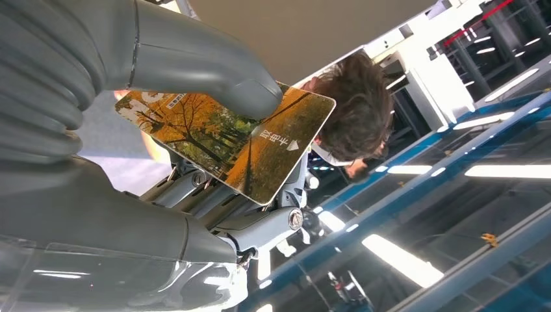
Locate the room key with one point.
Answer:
[240, 147]

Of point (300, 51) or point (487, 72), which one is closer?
point (300, 51)

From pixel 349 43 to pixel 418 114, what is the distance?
17.924 feet

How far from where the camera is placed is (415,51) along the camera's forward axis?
316.8cm

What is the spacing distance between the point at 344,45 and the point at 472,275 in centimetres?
289.0

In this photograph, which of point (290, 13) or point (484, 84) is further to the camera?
point (484, 84)

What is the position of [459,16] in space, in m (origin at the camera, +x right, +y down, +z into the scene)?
(2.918, -2.271, 4.377)

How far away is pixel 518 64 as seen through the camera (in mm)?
4771

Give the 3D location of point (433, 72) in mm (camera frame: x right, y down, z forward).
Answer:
(2795, -1551, 4918)

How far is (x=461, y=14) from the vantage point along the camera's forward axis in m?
4.37

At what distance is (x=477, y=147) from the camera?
4094mm

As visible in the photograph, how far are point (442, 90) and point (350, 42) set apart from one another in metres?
5.59

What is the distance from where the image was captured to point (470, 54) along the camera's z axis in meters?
4.89

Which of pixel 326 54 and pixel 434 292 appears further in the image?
pixel 434 292

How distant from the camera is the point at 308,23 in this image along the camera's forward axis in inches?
12.17

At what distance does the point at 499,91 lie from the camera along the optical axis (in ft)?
16.10

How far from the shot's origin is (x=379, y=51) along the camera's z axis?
9.727ft

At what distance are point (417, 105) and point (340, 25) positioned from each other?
545.1 cm
